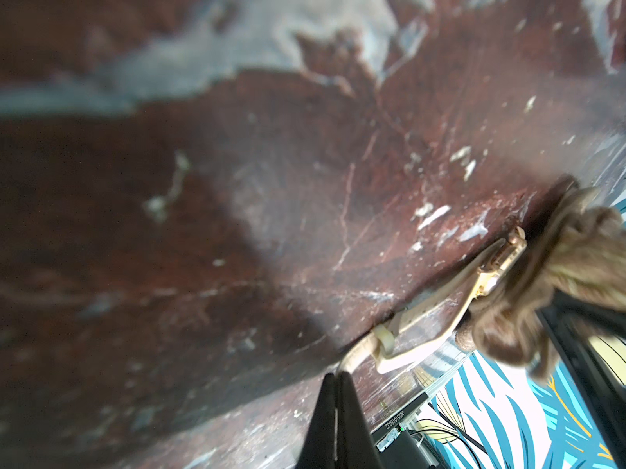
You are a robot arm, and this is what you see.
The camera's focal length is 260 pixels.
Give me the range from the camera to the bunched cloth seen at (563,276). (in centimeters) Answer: 11.3 cm
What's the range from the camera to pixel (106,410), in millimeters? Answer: 51 mm
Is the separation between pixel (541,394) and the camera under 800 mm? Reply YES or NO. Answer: YES
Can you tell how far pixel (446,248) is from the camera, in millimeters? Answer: 93 mm
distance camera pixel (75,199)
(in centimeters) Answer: 2.9 cm
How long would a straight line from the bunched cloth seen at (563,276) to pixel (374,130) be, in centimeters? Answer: 13.2 cm
